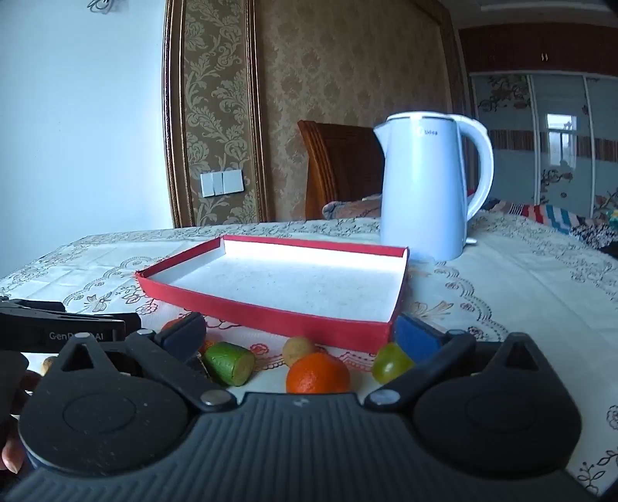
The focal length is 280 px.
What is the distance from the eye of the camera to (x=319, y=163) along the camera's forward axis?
128.9 cm

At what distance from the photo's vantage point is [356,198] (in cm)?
142.8

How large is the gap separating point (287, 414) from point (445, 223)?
43.0 centimetres

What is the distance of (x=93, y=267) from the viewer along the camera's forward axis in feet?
1.575

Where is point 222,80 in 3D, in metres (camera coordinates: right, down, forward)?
(-0.315, -0.663, 0.998)

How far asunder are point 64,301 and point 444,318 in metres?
0.523

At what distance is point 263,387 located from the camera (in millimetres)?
197

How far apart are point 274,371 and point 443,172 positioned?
365 millimetres

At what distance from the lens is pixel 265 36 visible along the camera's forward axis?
110.1 cm

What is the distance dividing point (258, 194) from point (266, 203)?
0.060 meters

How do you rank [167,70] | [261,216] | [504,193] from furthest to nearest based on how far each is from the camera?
[504,193] > [261,216] > [167,70]

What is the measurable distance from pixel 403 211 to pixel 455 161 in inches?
4.74

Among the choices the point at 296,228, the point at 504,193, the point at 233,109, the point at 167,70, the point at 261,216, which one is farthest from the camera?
the point at 504,193

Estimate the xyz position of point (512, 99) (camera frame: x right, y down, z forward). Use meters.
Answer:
(2.506, -1.712, 2.396)

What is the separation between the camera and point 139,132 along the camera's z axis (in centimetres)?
88.7

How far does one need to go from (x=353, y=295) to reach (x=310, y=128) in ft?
3.769

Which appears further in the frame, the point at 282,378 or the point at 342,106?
the point at 342,106

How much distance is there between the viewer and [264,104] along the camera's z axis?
117.2cm

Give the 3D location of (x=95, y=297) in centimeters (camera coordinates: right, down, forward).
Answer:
(-31.4, 8.1, 35.5)

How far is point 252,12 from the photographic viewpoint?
984 millimetres

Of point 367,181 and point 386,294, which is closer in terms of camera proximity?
point 386,294

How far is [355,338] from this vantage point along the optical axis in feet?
0.748

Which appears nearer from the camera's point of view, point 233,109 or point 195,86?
point 195,86
